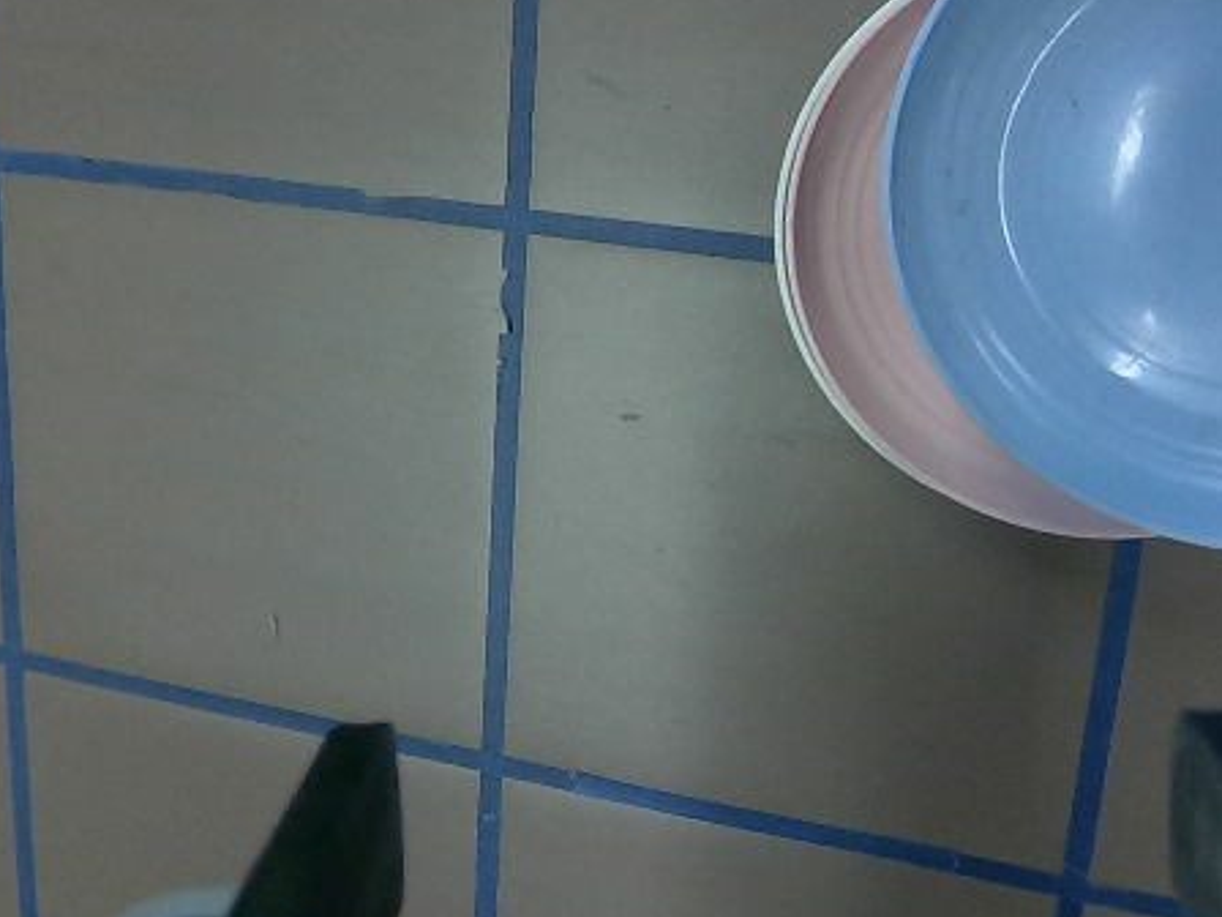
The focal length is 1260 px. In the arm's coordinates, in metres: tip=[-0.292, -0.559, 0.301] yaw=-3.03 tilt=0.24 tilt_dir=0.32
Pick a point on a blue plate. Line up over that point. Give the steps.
Blue plate: pixel (1212, 184)
Where the gripper would land: (920, 310)
Gap right in the picture ≈ 0.092 m
Gap up in the picture ≈ 0.048 m
Picture right, in the arm's axes = (cos(yaw), sin(yaw)) = (cos(-3.03), sin(-3.03)) = (-0.994, -0.111)
Picture up, in the arm's axes = (-sin(yaw), cos(yaw)) = (0.111, -0.994)
Move = gap right × picture right + gap up × picture up = 0.092 × (-0.994, -0.111) + 0.048 × (0.111, -0.994) = (-0.086, -0.058) m
New position = tip + move = (-0.292, -0.559) + (-0.086, -0.058) = (-0.378, -0.617) m
Distance to move = √((-0.086)² + (-0.058)²) = 0.104 m
Lined up already (within 0.02 m)? 0.104 ≥ 0.02, so no
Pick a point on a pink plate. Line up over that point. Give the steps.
Pink plate: pixel (868, 361)
Where the gripper would land: (920, 310)
Gap right in the picture ≈ -0.017 m
Gap up in the picture ≈ -0.016 m
Picture right, in the arm's axes = (cos(yaw), sin(yaw)) = (cos(-3.03), sin(-3.03)) = (-0.994, -0.111)
Picture up, in the arm's axes = (-sin(yaw), cos(yaw)) = (0.111, -0.994)
Move = gap right × picture right + gap up × picture up = -0.017 × (-0.994, -0.111) + (-0.016) × (0.111, -0.994) = (0.015, 0.018) m
New position = tip + move = (-0.292, -0.559) + (0.015, 0.018) = (-0.277, -0.541) m
Distance to move = √(0.015² + 0.018²) = 0.023 m
Lined up already (within 0.02 m)? 0.023 ≥ 0.02, so no
